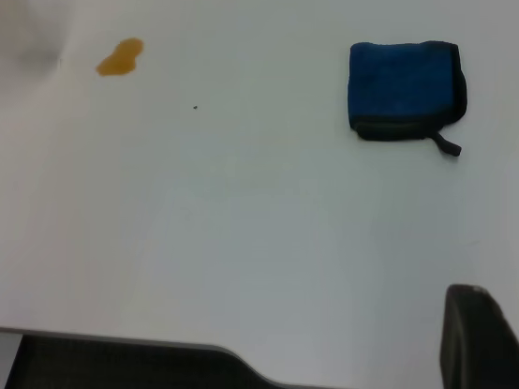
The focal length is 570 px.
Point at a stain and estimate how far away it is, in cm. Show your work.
Location: (119, 63)
Edge pixels: (108, 75), (141, 41)
Size in pixels = √((141 − 108)² + (75 − 41)²) = 47 px
Real size ≈ 5.5 cm
Depth = focal length × real size ÷ size in pixels = 570 × 5.5 ÷ 47 = 66.7 cm
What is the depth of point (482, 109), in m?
0.574
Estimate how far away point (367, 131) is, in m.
0.562
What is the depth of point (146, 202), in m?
0.540
